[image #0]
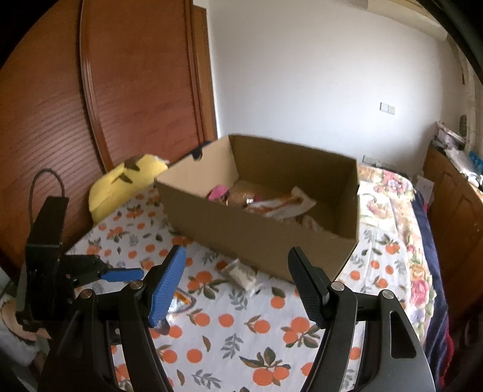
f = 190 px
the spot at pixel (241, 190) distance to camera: 454 millimeters
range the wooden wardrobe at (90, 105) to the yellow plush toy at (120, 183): 379 millimeters
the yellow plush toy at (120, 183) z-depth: 626 millimeters
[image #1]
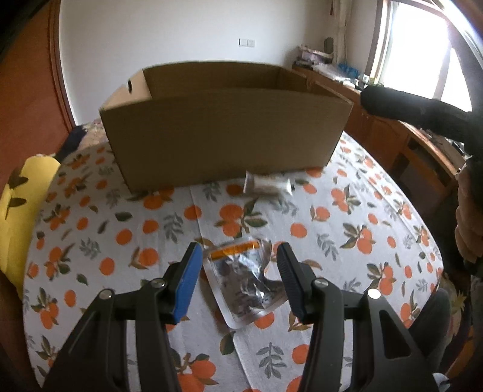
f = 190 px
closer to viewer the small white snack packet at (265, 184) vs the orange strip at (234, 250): the orange strip
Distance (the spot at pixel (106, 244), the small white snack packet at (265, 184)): 207 millimeters
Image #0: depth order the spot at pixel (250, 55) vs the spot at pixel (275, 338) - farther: the spot at pixel (250, 55)
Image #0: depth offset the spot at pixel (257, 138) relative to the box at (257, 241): 174 millimeters
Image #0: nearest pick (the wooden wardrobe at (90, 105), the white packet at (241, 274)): the white packet
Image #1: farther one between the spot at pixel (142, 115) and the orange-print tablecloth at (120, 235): the orange-print tablecloth at (120, 235)
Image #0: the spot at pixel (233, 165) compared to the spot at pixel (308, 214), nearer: the spot at pixel (308, 214)
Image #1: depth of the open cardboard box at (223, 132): 186 millimeters
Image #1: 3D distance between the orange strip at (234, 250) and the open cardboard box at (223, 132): 119 millimeters
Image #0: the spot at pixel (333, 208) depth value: 373 millimeters
